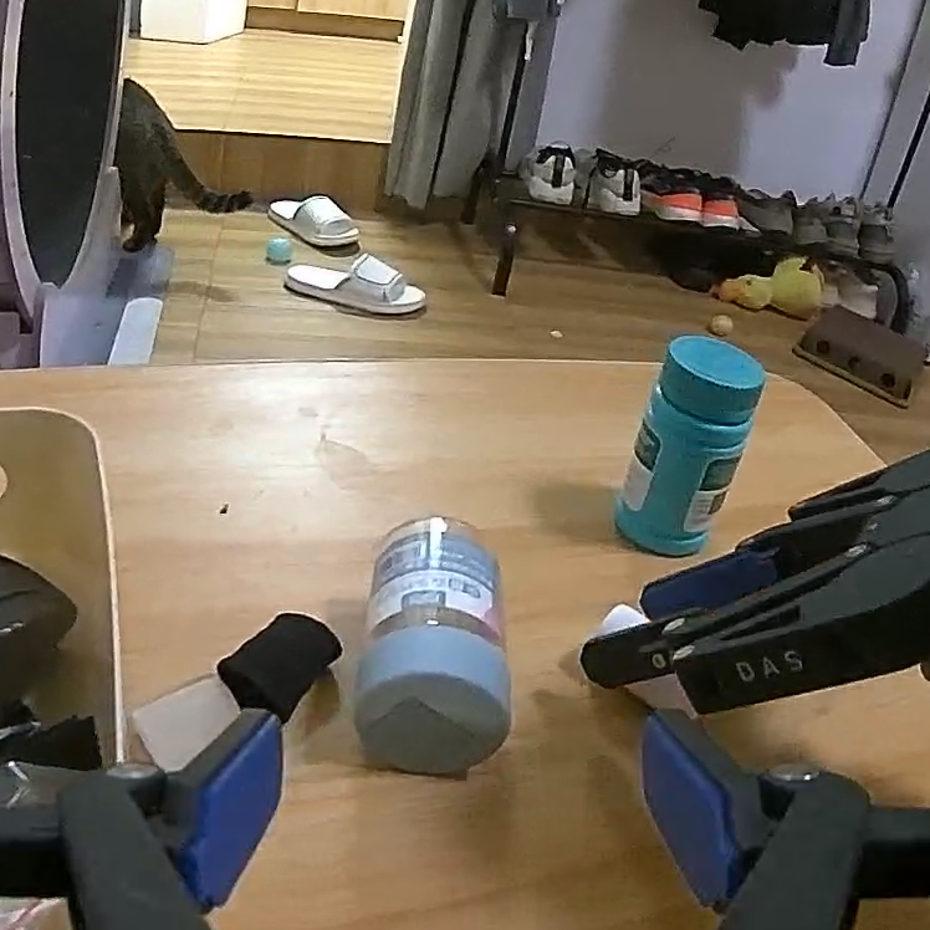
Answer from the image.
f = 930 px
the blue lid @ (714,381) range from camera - 366mm.
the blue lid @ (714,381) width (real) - 42mm.
